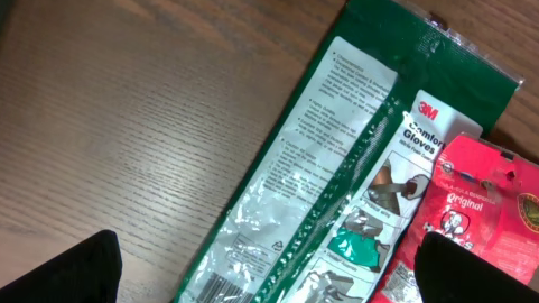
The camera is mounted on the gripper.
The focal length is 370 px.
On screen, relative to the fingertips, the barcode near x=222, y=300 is lower.
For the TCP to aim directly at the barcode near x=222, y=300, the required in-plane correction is 33 mm to the left and 173 mm down.
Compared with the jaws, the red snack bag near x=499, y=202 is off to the right.
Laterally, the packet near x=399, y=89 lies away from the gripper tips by 92 mm to the right.
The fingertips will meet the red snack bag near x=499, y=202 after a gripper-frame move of 162 mm to the right, 88 mm down and 130 mm forward.
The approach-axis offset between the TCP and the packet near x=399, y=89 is 165 mm.
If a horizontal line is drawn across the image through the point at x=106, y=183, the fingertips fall below it.
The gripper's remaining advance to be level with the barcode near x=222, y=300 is 120 mm.
